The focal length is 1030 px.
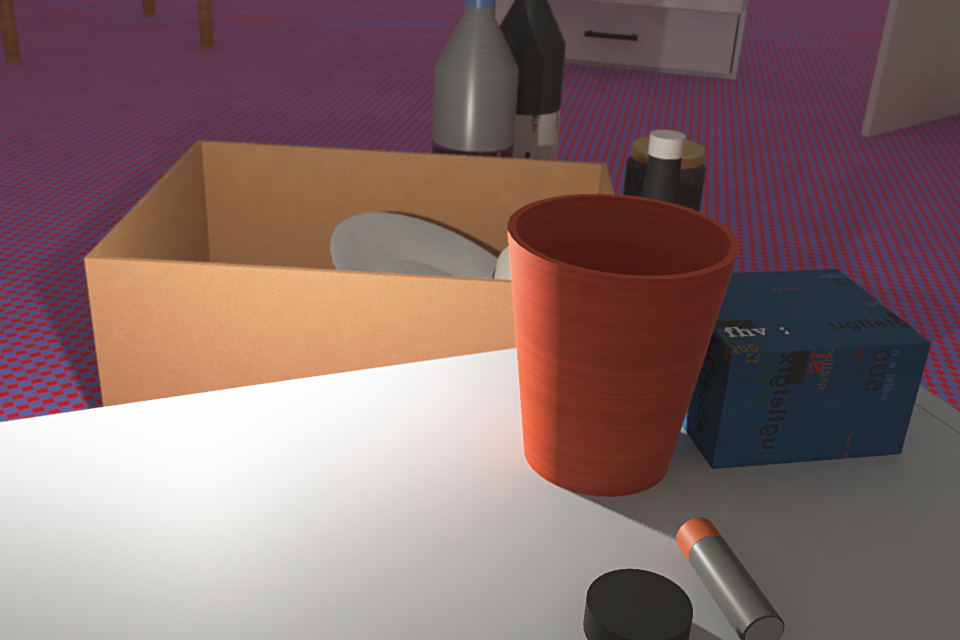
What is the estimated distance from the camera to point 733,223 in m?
1.371

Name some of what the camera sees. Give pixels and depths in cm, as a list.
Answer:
- cap (636, 607): 32.0 cm
- box (804, 373): 39.8 cm

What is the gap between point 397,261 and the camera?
3.061ft

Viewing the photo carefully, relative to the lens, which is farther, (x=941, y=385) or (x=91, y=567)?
(x=941, y=385)

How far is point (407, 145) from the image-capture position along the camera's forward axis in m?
1.613

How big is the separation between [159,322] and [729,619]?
55.0 centimetres

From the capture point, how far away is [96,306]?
2.497ft

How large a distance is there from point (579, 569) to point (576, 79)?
5.981 ft

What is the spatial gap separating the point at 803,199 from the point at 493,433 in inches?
45.79

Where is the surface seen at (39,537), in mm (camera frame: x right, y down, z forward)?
(-150, 74, 353)

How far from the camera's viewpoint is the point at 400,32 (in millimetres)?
2420

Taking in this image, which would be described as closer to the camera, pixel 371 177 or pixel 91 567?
pixel 91 567

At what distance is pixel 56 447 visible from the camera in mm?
402

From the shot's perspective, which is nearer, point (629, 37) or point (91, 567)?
point (91, 567)

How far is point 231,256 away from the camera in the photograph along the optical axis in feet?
3.484

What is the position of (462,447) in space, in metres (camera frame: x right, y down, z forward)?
(-0.007, 0.051, 0.416)

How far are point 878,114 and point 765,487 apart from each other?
1.550 meters

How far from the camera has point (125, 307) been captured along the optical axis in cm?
76.1
